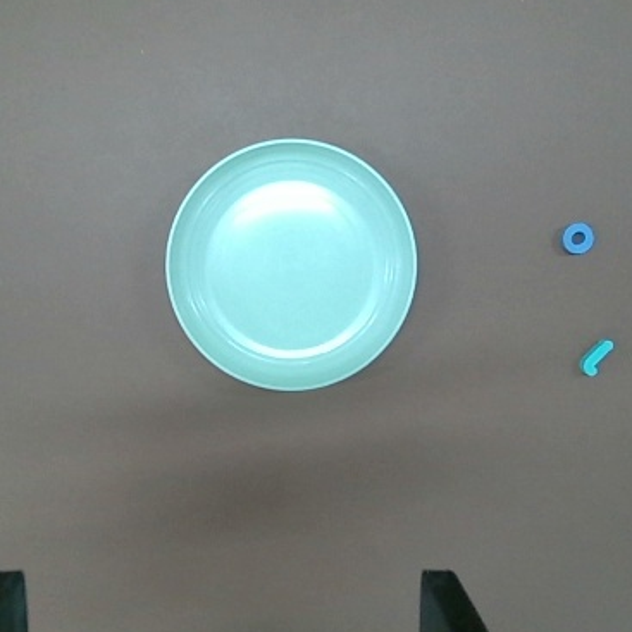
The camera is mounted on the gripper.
### Determine the physical width of the green plate. A rough figure will do. Use a full sentence.
The green plate measures 197 mm across.

### Along the viewing direction, how far away is the green plate? A rough figure will do. Use a full sentence.
In camera coordinates, the green plate has a depth of 546 mm.

